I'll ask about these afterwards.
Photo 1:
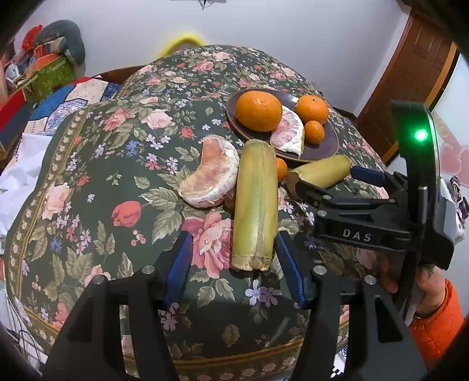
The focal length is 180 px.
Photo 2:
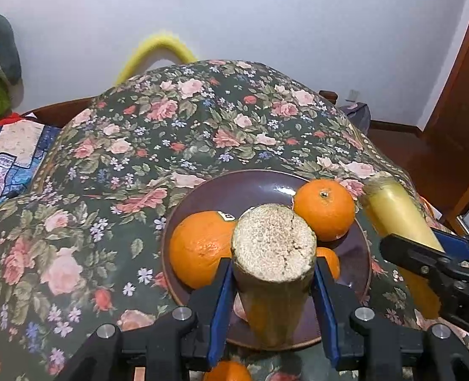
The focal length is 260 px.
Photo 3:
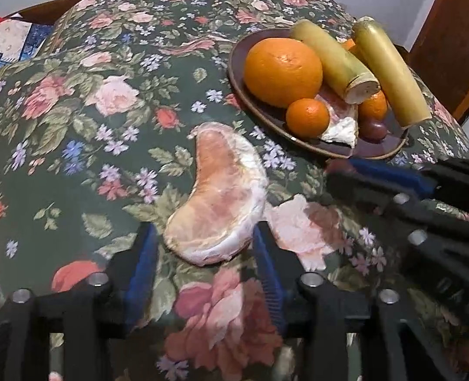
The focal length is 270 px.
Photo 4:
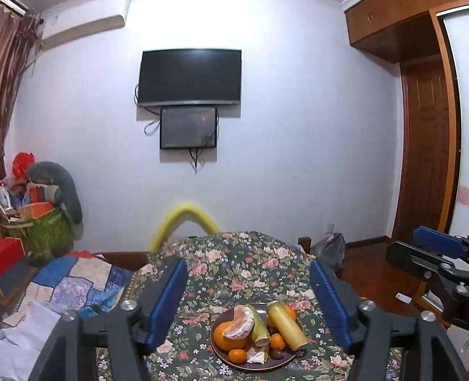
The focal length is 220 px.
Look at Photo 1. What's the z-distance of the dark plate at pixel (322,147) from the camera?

0.257 meters.

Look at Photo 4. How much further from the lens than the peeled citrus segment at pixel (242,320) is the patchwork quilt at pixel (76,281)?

Roughly 0.382 meters farther from the camera.

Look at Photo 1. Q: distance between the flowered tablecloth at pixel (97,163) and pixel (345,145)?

Approximately 0.396 meters.

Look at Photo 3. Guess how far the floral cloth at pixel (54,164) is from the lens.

It's about 0.140 meters away.

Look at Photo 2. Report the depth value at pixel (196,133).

Close to 0.438 meters.

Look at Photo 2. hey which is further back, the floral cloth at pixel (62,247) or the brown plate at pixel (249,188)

The brown plate, by depth.

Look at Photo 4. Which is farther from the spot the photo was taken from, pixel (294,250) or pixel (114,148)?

I think pixel (114,148).

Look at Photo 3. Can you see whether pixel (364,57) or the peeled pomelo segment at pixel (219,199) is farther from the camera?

Pixel (364,57), I'd say.

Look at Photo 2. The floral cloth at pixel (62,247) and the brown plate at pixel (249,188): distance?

Around 0.208 meters, point to point.

